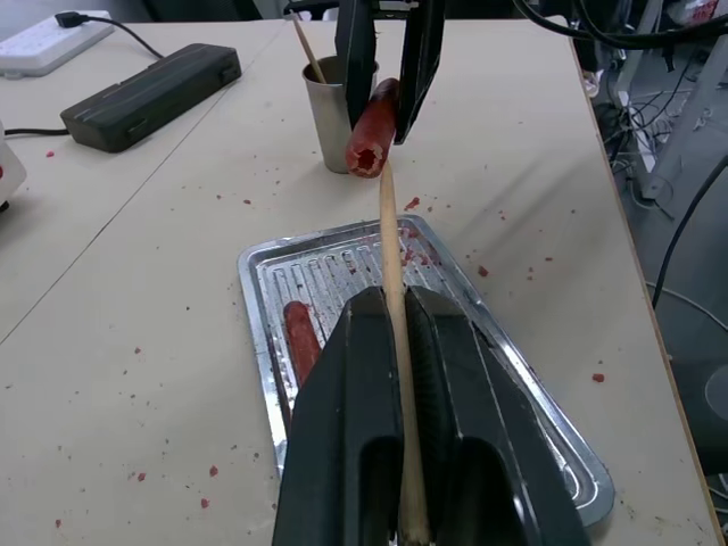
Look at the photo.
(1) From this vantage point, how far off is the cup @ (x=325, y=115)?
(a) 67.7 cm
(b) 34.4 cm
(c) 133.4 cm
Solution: (b) 34.4 cm
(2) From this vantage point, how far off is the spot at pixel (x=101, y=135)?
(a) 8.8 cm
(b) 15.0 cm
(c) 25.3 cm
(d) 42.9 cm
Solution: (d) 42.9 cm
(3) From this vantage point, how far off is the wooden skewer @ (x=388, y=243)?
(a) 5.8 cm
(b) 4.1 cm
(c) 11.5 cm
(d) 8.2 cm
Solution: (c) 11.5 cm
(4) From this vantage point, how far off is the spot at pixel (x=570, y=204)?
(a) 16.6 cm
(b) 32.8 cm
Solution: (b) 32.8 cm
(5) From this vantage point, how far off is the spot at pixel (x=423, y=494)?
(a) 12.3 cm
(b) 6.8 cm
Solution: (b) 6.8 cm
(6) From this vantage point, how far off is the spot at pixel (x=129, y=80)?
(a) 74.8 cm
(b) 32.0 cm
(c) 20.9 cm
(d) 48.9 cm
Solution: (d) 48.9 cm
